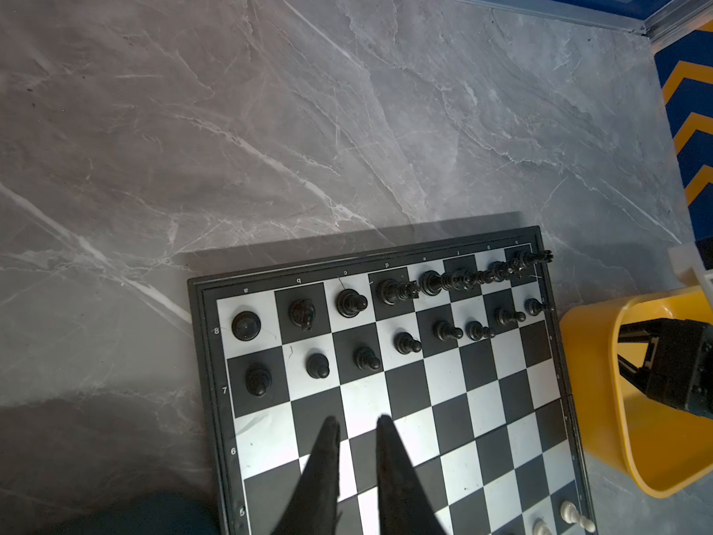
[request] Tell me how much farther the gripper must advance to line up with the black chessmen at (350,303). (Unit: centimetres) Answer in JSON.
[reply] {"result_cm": 11.4}
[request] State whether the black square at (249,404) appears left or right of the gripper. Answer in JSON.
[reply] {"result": "left"}
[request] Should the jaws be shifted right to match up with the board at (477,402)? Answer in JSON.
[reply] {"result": true}
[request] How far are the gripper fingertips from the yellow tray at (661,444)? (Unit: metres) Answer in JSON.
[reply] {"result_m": 0.420}
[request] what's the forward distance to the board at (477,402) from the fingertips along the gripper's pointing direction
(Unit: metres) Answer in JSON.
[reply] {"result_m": 0.116}
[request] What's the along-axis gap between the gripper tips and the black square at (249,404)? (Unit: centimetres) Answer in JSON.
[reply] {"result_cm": 7.5}
